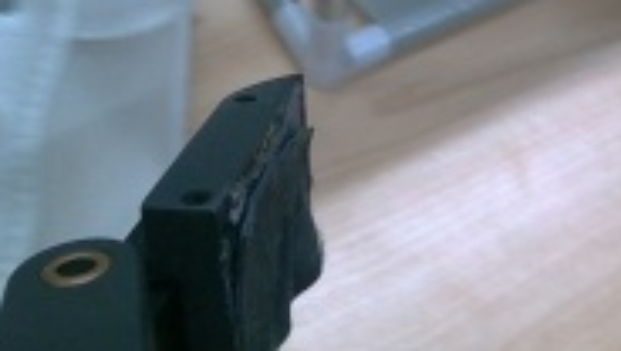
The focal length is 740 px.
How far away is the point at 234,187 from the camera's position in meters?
0.08

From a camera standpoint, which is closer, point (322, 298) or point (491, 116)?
point (322, 298)

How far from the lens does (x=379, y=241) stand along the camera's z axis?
0.21 meters

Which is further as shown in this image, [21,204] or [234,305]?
[21,204]

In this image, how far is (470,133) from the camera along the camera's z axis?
227 millimetres

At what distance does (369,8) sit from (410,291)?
3.64 inches

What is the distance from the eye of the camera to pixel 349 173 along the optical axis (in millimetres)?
218

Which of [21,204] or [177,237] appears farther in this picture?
[21,204]

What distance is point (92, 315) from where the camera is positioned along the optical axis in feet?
0.23

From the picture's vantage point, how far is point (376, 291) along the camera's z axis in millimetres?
204

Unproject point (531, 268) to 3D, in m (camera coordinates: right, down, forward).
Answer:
(0.065, 0.027, 0.209)

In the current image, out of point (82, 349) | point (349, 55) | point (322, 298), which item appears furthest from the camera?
point (349, 55)

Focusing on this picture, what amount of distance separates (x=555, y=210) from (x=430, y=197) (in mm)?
39

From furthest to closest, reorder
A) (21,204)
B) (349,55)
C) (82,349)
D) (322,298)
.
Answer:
1. (349,55)
2. (322,298)
3. (21,204)
4. (82,349)

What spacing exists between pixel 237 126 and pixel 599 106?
0.18 m

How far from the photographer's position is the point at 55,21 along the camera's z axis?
5.04 inches

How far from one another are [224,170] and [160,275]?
0.01 m

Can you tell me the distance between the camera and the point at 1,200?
4.95 inches

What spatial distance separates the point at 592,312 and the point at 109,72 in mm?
145

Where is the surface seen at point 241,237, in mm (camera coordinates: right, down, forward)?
(-7, 6, 78)

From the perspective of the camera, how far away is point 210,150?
0.09 m

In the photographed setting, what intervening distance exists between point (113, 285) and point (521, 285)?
6.20 inches

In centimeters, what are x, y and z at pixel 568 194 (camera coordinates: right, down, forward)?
(8.0, 0.6, 22.0)
